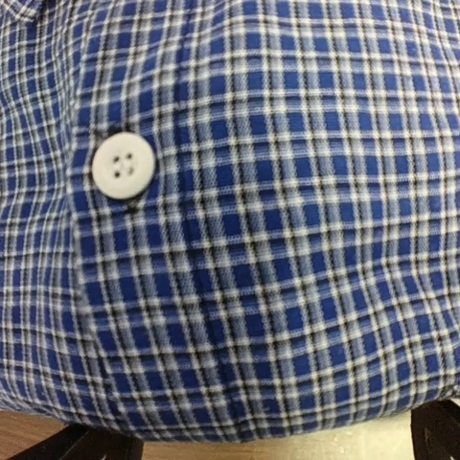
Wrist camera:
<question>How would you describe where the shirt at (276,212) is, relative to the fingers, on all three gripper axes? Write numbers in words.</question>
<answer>Left by one millimetre, up by sixty-four millimetres and forward by one millimetre.</answer>
